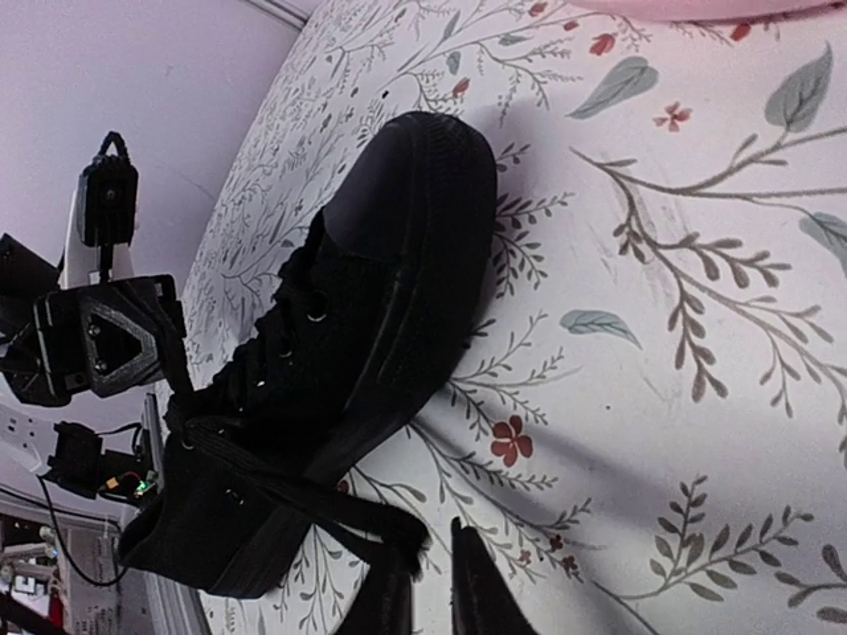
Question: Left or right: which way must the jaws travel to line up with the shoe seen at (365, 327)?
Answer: left

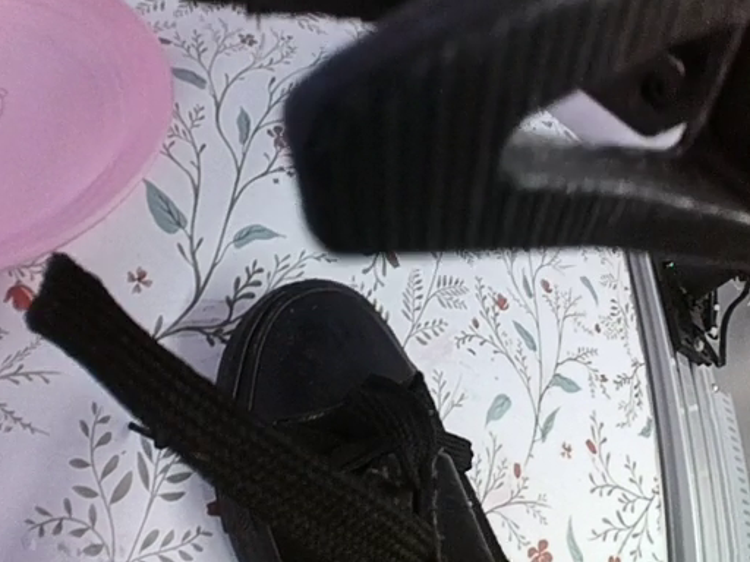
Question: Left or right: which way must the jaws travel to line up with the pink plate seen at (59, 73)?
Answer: left

